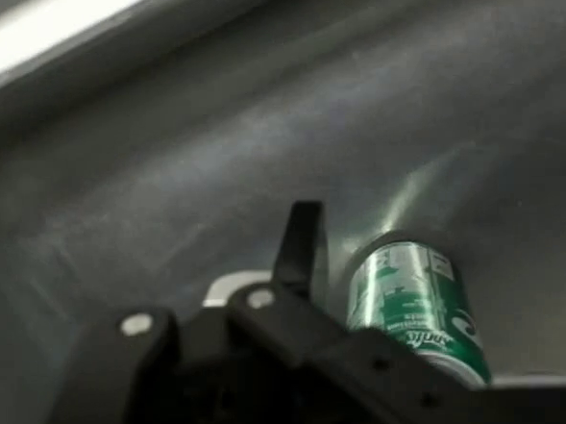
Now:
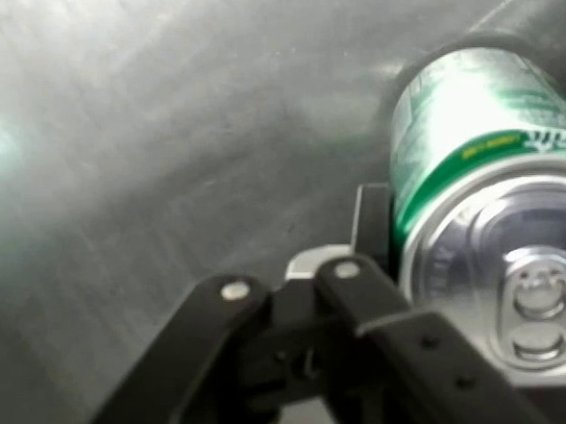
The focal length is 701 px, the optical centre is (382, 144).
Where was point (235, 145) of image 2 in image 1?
hidden
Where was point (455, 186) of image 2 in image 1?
hidden
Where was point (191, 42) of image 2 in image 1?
[215, 242]
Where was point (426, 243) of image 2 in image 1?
hidden
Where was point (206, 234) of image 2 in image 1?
hidden
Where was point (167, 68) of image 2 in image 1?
[199, 259]
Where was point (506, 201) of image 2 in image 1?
hidden
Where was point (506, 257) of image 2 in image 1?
hidden
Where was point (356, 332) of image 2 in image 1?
on the gripper
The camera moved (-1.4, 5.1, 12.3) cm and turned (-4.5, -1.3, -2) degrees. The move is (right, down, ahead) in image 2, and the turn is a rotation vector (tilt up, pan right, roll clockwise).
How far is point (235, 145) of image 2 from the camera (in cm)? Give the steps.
Same point in image 1: hidden, so can't triangulate
Depth ~ 23.6 cm
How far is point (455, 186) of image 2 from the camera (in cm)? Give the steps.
Same point in image 1: hidden, so can't triangulate
Depth ~ 13.3 cm
